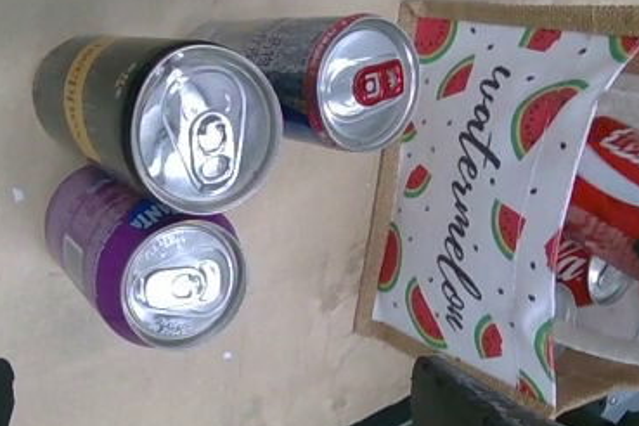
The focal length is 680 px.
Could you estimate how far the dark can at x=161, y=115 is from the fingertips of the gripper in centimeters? approx. 9.3cm
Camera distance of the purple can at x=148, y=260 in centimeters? approx. 25.6cm
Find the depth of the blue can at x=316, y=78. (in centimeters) approx. 24.7cm
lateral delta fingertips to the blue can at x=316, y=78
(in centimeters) 3.4cm to the right
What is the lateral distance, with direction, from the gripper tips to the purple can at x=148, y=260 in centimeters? 2.9cm to the left
